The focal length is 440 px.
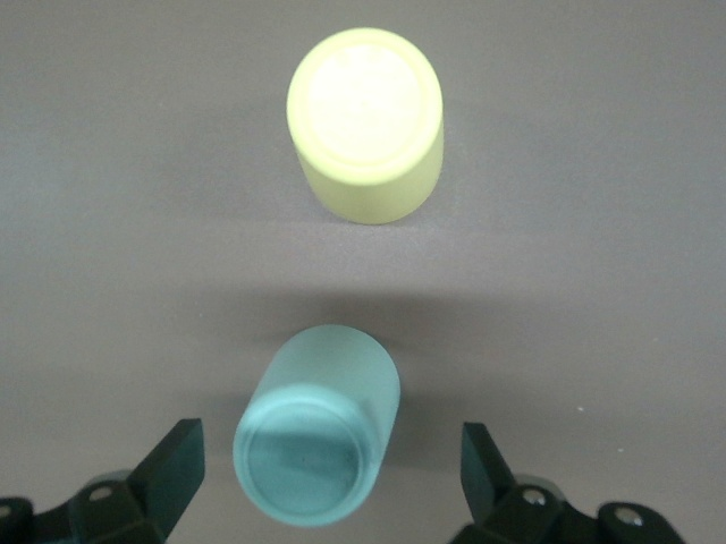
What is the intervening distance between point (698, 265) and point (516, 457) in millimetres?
143

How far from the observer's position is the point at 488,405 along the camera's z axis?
0.796 feet

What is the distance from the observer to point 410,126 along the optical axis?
15.6 centimetres

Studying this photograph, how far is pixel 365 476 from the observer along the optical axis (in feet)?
0.529

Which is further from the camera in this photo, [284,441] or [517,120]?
[517,120]

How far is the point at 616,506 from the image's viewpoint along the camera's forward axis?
10.1 cm

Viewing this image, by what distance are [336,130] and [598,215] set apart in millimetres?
157

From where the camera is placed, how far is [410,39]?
235mm

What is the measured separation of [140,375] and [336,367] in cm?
13.5

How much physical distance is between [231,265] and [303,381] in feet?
0.335

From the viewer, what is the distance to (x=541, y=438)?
24.2cm

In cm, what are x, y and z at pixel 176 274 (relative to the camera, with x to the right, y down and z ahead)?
(-10.7, 0.1, 24.8)

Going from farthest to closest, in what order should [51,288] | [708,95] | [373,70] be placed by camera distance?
[51,288] → [708,95] → [373,70]

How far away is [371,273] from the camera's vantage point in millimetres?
242

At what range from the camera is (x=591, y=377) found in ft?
0.783

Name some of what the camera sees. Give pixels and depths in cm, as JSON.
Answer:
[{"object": "smooth tapered grey-green cup", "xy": [319, 436], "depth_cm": 16.1}]

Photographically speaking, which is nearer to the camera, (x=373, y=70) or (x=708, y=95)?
(x=373, y=70)

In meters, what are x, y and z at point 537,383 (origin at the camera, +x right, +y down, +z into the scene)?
(0.094, 0.060, 0.240)
